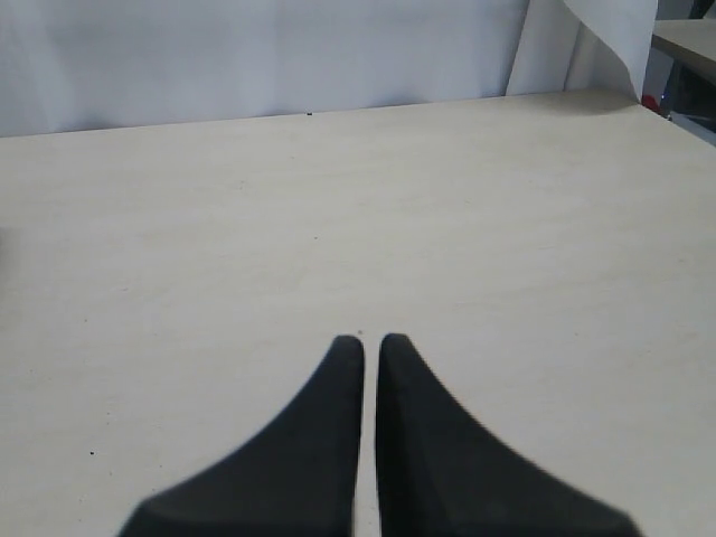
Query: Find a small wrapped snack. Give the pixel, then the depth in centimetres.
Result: I don't see any small wrapped snack in this image.
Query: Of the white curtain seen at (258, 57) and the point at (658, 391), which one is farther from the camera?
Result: Farther: the white curtain seen at (258, 57)
